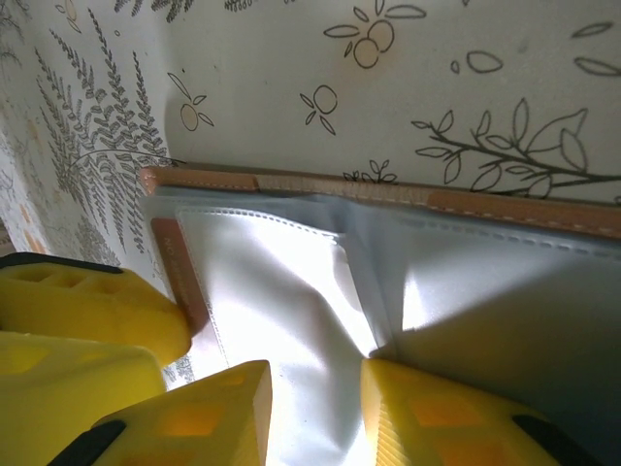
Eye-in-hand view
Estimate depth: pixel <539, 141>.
Roughly 54 millimetres

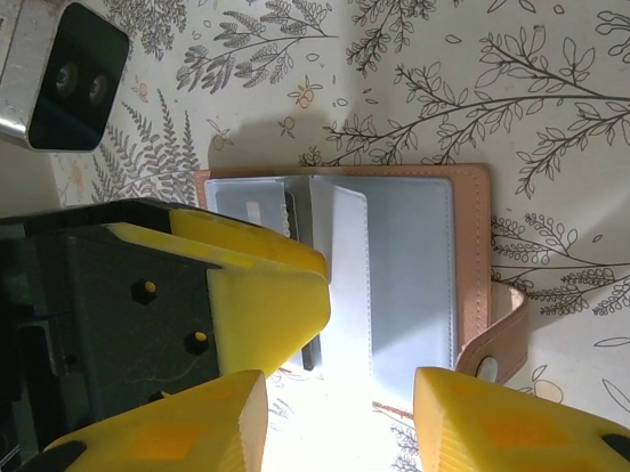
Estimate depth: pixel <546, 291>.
Roughly 144 millimetres

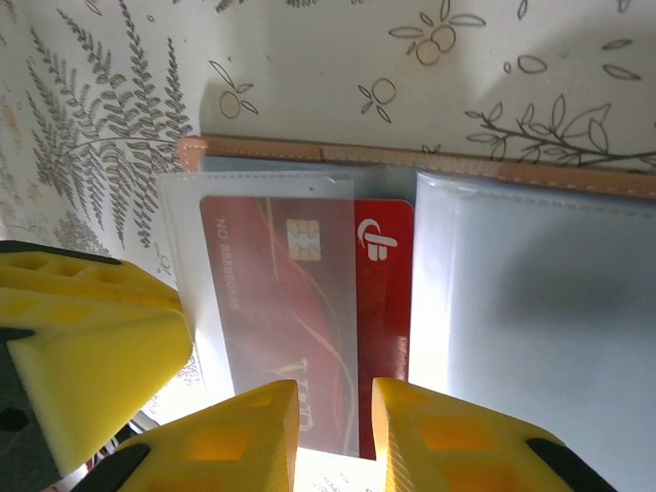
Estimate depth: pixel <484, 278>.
Roughly 87 millimetres

